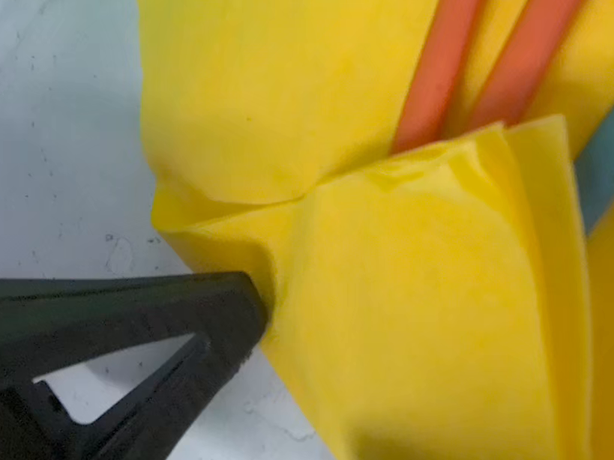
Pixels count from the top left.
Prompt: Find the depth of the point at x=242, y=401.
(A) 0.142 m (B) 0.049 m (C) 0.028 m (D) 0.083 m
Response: A

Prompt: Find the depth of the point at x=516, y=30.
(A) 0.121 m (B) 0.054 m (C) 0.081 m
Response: C

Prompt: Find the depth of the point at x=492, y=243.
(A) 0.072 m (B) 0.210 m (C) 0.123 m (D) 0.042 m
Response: A

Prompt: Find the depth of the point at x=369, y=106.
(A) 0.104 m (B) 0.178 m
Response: A

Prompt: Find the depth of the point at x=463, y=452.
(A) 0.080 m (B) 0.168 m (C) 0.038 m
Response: A

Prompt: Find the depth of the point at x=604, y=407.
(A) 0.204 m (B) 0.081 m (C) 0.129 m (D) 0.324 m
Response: B

